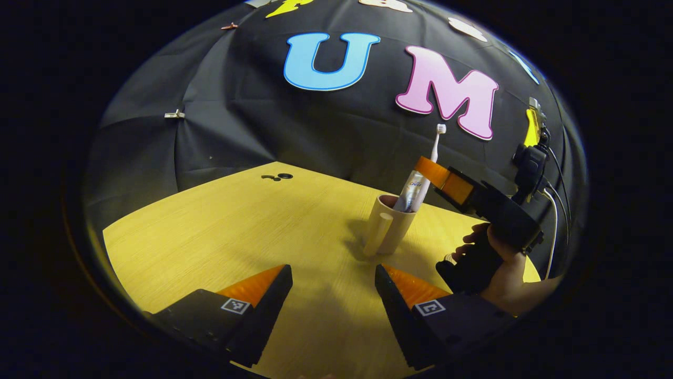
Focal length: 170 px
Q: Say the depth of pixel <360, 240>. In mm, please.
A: 307
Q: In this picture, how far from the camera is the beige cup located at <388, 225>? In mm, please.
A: 222
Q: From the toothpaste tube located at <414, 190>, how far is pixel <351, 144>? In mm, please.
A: 346
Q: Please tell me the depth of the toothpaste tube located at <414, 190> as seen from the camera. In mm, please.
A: 244
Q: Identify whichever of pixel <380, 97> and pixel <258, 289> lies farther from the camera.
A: pixel <380, 97>
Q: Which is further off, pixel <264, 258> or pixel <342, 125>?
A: pixel <342, 125>
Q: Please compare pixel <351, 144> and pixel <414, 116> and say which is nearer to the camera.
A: pixel <414, 116>
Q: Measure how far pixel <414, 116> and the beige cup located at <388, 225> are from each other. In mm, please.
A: 396
